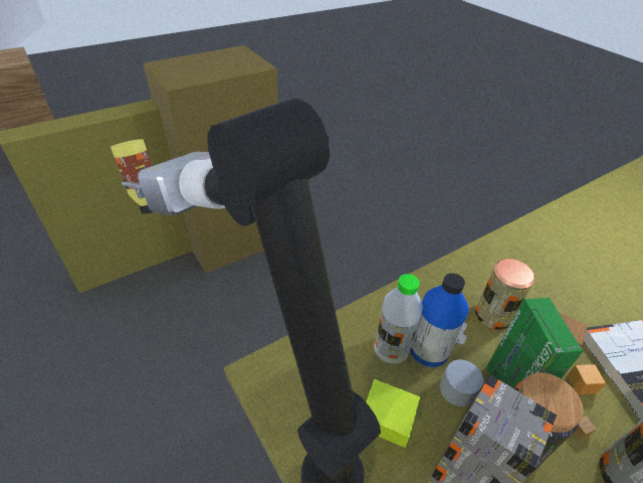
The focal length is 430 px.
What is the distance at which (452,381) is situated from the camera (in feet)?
2.143

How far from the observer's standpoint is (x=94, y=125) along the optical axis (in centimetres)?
148.6

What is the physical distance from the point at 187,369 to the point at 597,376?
4.435ft

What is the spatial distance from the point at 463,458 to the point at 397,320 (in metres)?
0.202

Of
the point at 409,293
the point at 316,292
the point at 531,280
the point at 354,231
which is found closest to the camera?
the point at 316,292

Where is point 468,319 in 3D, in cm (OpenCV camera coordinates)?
(27.0, 14.3, 79.4)

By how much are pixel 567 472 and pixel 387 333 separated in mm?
309

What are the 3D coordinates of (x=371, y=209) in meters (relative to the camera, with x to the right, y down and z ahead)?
(0.271, -0.173, 2.358)

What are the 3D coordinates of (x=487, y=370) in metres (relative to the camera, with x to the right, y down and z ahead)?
(0.276, 0.214, 0.718)

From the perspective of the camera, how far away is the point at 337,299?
1891 millimetres

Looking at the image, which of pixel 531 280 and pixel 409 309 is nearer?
pixel 409 309

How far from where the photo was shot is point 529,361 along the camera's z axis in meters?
0.596

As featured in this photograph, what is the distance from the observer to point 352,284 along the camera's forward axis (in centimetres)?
195.9

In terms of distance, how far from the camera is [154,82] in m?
1.492

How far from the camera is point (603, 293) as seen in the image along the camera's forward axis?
0.853 m

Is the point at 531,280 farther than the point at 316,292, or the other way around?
the point at 531,280

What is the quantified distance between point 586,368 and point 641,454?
17.3 centimetres

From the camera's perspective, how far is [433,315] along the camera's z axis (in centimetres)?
64.1

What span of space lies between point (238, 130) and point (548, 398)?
489 mm

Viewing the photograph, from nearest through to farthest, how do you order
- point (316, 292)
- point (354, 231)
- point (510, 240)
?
1. point (316, 292)
2. point (510, 240)
3. point (354, 231)

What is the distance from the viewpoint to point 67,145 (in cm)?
147.7

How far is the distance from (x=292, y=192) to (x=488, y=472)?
1.298 feet
